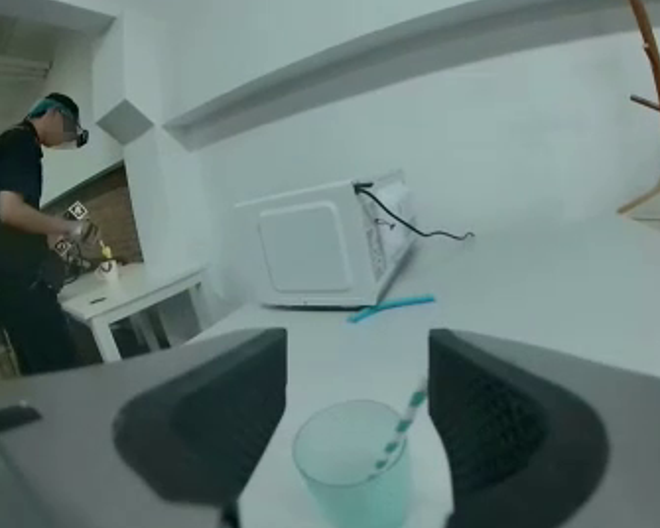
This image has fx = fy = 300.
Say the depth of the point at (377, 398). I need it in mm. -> I'd say 368 millimetres.
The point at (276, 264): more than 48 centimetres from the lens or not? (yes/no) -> Yes
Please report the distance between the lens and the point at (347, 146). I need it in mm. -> Looks like 1117 millimetres.
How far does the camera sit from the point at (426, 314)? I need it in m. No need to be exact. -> I'd estimate 0.53 metres.
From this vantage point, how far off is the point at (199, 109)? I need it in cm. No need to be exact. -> 124 centimetres, roughly.
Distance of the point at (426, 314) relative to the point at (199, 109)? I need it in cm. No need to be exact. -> 136 centimetres or so.
